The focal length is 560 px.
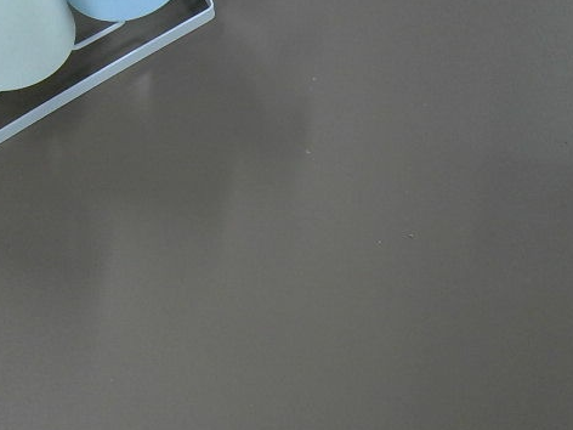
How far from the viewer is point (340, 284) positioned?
378mm

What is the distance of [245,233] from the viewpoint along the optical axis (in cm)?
37.9

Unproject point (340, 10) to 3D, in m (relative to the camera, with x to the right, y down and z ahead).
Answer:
(0.038, -0.145, 0.406)

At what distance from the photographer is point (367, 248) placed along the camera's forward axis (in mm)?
382

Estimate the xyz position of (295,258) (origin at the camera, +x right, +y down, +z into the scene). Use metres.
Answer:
(0.006, 0.029, 0.379)

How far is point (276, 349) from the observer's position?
369 millimetres

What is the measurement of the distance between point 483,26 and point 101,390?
1.191 ft

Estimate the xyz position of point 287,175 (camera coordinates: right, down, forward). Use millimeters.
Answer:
(0, -27, 387)

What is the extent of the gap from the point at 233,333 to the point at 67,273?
0.117 m

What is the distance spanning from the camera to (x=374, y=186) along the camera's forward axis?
1.275 feet

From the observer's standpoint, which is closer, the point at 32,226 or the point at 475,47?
the point at 32,226

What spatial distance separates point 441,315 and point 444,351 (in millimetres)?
24

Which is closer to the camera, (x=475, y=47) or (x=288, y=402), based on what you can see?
(x=288, y=402)

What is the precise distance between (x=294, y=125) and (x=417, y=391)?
19.7 centimetres

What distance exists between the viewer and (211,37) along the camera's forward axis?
1.305 ft

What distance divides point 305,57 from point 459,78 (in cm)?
10.9

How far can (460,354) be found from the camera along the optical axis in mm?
376

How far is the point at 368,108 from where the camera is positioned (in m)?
0.396

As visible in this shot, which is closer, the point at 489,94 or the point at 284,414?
the point at 284,414

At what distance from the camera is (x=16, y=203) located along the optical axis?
1.228ft

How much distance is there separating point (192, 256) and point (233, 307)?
0.044 m
